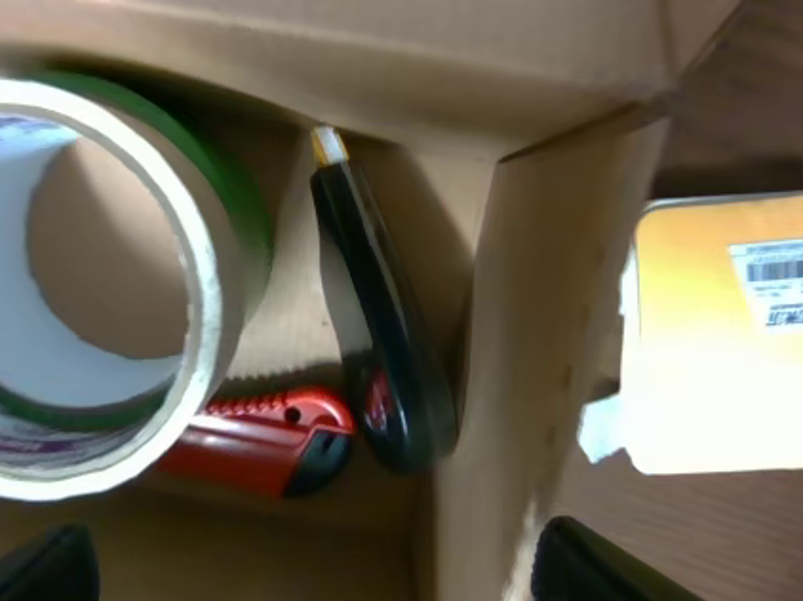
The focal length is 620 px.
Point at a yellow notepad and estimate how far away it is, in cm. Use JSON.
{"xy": [767, 343], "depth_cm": 17.3}
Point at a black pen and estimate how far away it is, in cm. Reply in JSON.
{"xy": [366, 326], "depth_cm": 16.3}
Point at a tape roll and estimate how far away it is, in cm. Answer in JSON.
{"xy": [23, 286], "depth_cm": 19.8}
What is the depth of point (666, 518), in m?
0.21
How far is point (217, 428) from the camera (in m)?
0.20
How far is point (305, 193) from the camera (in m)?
0.19
